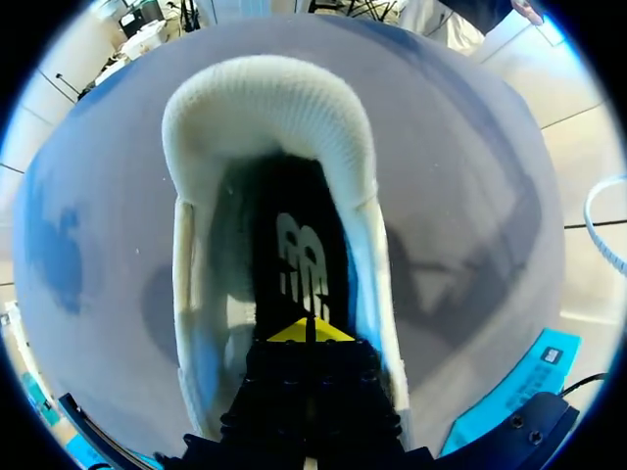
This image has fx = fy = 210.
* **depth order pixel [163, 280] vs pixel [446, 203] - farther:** pixel [446, 203]
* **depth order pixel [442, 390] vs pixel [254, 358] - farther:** pixel [442, 390]
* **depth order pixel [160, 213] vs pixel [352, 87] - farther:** pixel [352, 87]
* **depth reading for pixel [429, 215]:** 6.3 in
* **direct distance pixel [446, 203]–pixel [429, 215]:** 1.1 in
